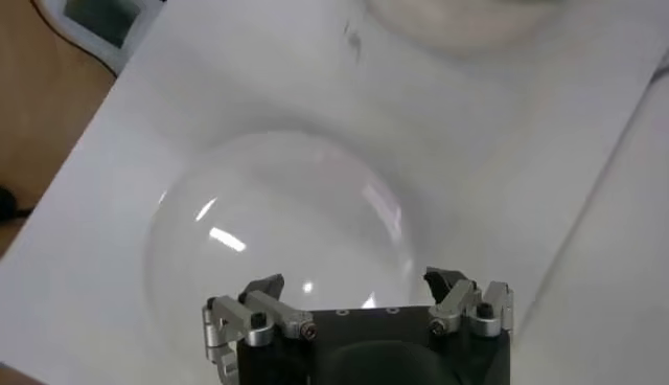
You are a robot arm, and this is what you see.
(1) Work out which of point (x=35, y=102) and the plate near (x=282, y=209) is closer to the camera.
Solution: the plate near (x=282, y=209)
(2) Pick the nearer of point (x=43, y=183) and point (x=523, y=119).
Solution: point (x=523, y=119)
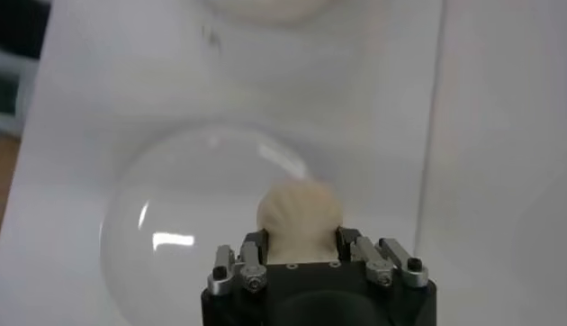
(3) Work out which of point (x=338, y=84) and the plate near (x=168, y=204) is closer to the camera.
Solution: the plate near (x=168, y=204)
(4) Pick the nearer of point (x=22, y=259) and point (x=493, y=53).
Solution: point (x=22, y=259)
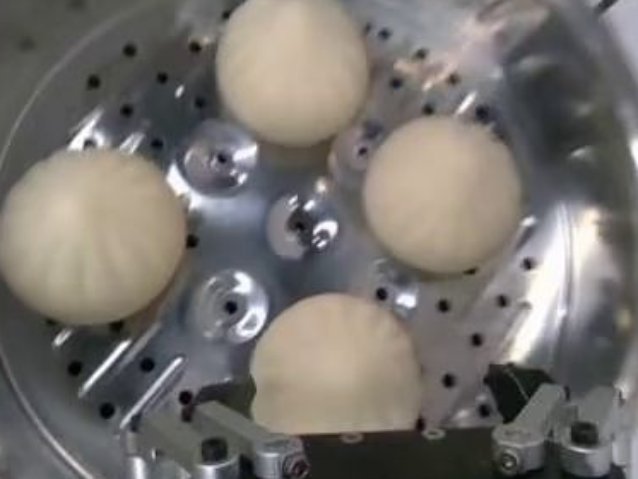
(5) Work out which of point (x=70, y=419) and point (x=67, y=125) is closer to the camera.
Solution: point (x=70, y=419)
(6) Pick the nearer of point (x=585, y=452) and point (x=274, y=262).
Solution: point (x=585, y=452)
